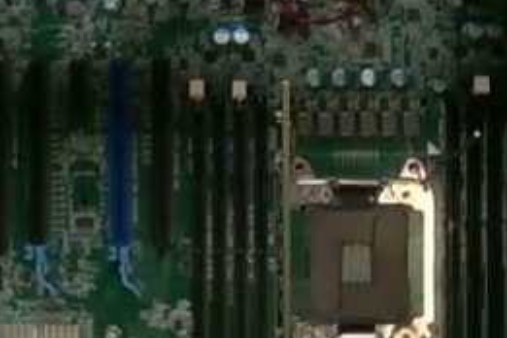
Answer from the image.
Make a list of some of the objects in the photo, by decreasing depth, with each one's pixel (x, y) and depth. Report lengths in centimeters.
black RAM slot: [35, 123], 38.4 cm
blue expansion slot: [119, 135], 38.2 cm
black RAM slot: [162, 92], 38.2 cm

